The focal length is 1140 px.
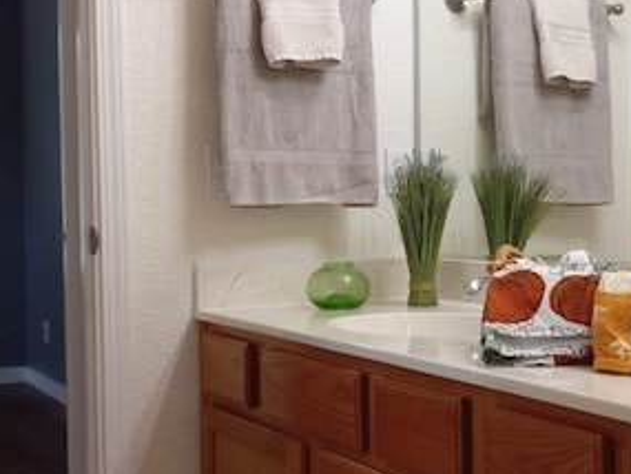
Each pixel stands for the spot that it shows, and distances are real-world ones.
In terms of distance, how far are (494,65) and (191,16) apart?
0.65 meters

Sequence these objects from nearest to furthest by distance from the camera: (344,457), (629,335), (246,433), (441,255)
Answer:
(629,335) < (344,457) < (246,433) < (441,255)

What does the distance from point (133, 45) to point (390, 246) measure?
0.74 metres

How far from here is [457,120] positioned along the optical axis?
8.43 ft

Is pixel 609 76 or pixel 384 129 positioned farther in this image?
pixel 384 129

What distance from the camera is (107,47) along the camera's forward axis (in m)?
2.31

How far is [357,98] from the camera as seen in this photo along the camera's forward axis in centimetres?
248

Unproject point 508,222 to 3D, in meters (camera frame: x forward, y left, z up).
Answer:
(2.43, -0.42, 0.03)

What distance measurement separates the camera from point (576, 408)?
51.4 inches

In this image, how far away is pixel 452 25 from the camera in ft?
8.46

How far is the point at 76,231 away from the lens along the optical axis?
254 cm

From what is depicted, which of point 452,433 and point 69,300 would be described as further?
point 69,300

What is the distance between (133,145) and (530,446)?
1.23 m

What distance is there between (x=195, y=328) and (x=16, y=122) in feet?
13.9

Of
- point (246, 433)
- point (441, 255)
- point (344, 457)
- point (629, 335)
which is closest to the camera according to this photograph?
point (629, 335)

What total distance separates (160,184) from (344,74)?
0.46 metres

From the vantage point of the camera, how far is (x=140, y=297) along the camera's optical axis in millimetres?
2374

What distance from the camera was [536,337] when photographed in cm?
153

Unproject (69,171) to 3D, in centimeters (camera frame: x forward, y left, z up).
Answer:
(257, 53, 14)

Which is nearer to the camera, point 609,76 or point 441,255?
point 609,76

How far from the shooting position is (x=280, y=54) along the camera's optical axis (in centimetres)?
234

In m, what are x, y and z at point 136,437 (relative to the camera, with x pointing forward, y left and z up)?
(2.40, 0.37, -0.41)

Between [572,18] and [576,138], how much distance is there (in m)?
0.24
